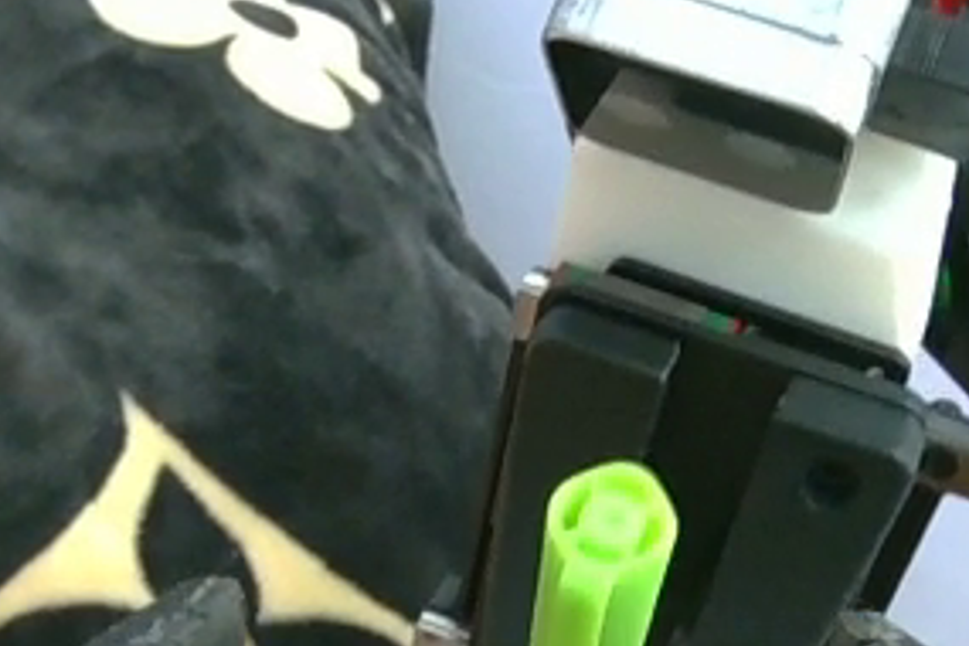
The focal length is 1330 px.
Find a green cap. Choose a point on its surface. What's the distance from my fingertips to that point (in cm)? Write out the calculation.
Where the fingertips would meet: at (531, 626), depth ≈ 14.9 cm
Green cap: at (610, 518), depth ≈ 12.7 cm
Ahead = object depth − fingertip depth = 12.7 − 14.9 = -2.2 cm
Right of the fingertips ≈ 0.8 cm
Down from the fingertips ≈ -1.3 cm
Total distance = √(ahead² + right² + down²) = √((-2.2)² + 0.8² + (-1.3)²) = 2.7 cm
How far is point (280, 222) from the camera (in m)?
0.44
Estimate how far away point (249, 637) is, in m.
0.37
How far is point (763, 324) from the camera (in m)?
0.20
